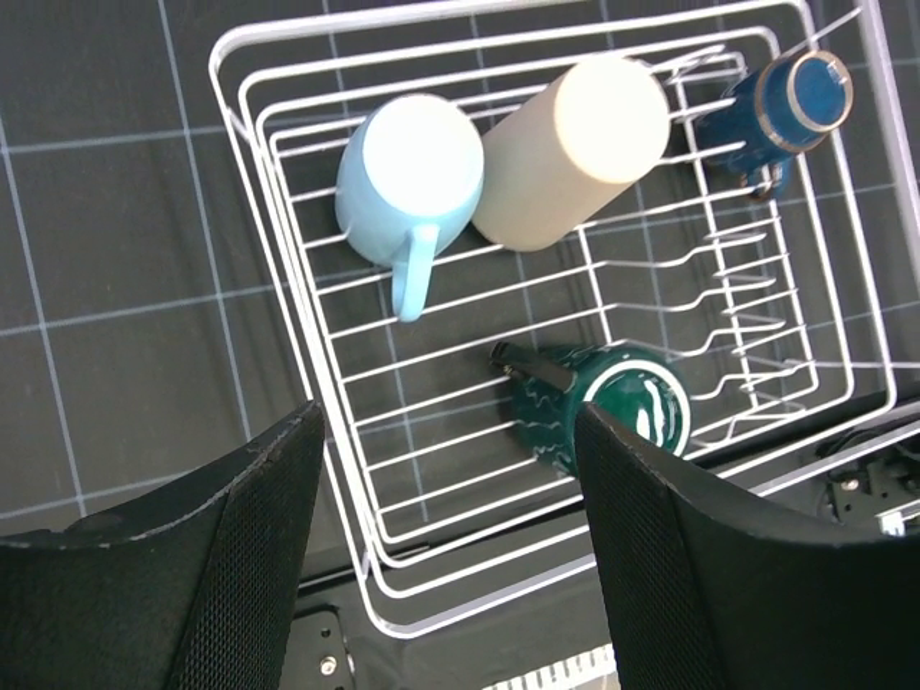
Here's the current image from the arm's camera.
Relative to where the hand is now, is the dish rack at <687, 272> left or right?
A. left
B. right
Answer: B
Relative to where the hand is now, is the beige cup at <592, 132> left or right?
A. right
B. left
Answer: A
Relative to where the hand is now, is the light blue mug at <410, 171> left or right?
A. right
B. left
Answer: B
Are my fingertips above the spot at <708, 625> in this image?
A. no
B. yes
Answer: B
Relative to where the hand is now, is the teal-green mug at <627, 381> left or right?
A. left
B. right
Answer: B
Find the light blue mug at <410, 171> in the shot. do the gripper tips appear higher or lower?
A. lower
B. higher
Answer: A
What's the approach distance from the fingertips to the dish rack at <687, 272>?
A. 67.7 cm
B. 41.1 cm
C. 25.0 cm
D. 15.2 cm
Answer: C
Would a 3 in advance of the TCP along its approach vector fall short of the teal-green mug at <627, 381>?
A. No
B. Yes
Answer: B
